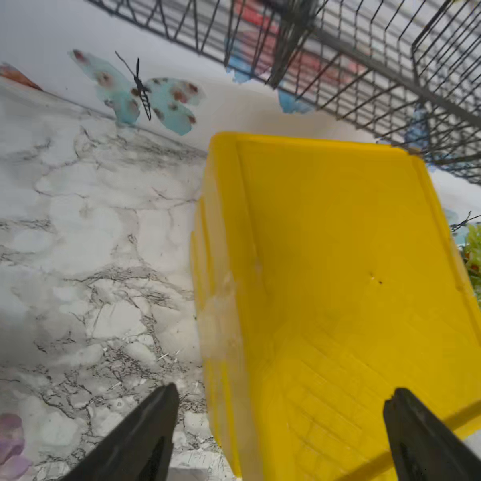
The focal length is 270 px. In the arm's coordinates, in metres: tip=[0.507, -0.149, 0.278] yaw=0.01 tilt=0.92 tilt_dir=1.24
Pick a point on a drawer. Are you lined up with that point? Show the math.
Drawer: pixel (340, 270)
Going straight down, the gripper lands at: (245, 388)
Gap right in the picture: about 0.058 m
Gap up in the picture: about 0.060 m
Picture right, in the arm's axes = (cos(yaw), sin(yaw)) = (cos(0.01), sin(0.01)) = (1.000, 0.010)
Picture up, in the arm's axes = (-sin(yaw), cos(yaw)) = (-0.010, 1.000)
Move = gap right * picture right + gap up * picture up = 0.058 * (1.000, 0.010) + 0.060 * (-0.010, 1.000) = (0.057, 0.061) m
Goal = tip + move = (0.507, -0.149) + (0.057, 0.061) = (0.564, -0.088) m
Distance to move = sqrt(0.057^2 + 0.061^2) = 0.083 m
Lined up (within 0.02 m)? 0.083 >= 0.02, so no
